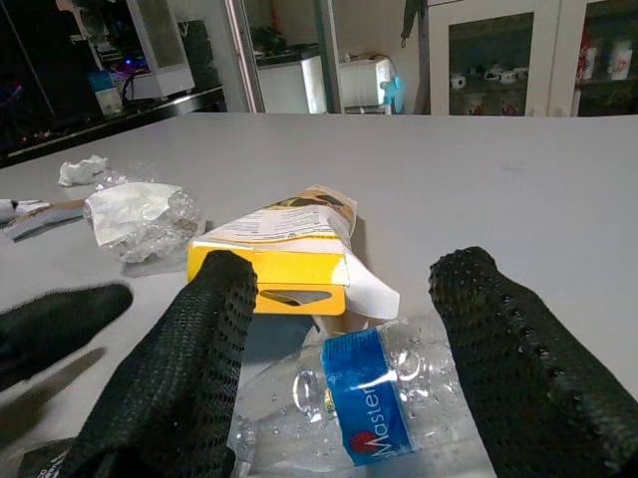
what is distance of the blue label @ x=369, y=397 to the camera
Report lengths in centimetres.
14.5

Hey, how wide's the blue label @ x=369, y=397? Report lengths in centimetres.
2.3

